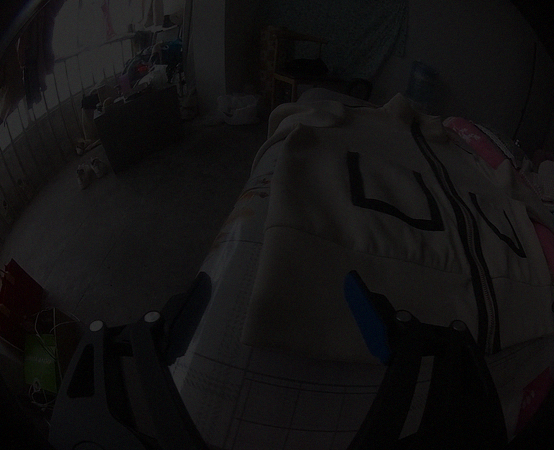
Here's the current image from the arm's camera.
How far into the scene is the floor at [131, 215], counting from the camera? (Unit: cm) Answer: 82.1 cm
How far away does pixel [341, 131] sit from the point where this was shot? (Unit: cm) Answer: 34.6 cm
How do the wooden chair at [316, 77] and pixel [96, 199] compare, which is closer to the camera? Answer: pixel [96, 199]
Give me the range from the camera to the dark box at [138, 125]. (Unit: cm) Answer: 96.3 cm
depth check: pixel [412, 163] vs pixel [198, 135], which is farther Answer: pixel [198, 135]
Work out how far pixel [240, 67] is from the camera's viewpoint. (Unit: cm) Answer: 138.2 cm
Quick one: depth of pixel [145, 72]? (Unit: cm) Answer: 113.9 cm
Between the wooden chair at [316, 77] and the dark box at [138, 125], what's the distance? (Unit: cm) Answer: 113.5 cm
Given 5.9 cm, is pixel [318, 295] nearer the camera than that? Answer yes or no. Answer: no
